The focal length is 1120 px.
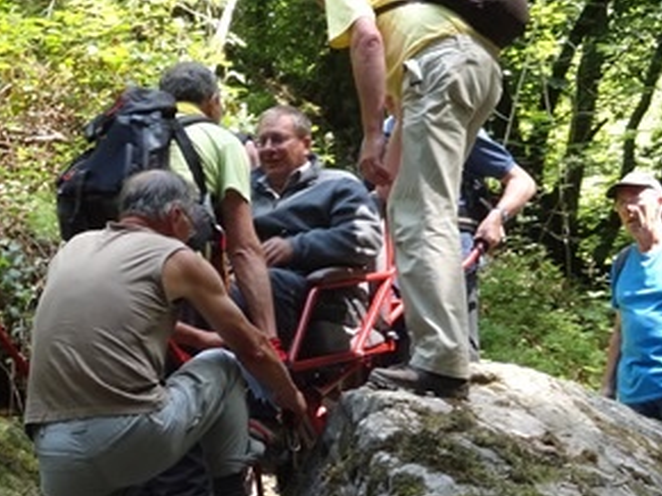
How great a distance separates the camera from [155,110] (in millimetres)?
4927

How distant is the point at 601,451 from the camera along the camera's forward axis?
502 cm

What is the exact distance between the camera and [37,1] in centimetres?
1053

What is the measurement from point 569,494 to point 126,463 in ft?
5.51

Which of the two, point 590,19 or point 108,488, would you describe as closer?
point 108,488

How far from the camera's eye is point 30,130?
27.3 feet

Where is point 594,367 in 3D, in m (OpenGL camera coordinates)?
(2.53, -1.16, -11.04)

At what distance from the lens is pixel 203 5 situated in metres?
10.8

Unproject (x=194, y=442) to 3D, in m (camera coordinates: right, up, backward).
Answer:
(-0.53, -0.75, -4.25)

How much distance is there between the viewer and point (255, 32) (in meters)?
14.5

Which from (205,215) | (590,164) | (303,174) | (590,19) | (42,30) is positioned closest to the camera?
(205,215)

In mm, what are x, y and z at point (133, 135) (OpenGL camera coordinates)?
(-866, 492, -4875)

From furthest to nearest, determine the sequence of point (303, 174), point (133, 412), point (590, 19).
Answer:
point (590, 19), point (303, 174), point (133, 412)

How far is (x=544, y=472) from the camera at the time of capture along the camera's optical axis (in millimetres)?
4389

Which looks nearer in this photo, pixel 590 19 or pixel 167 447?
pixel 167 447

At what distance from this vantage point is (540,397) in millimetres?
5352

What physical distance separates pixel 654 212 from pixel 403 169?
2.05 meters

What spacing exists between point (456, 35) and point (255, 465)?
222 cm

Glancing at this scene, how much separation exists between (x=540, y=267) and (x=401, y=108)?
845cm

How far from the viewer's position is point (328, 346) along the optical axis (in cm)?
565

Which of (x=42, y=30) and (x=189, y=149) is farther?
(x=42, y=30)

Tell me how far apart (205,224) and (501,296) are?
7.43 metres

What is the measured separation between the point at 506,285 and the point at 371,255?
6.68 meters
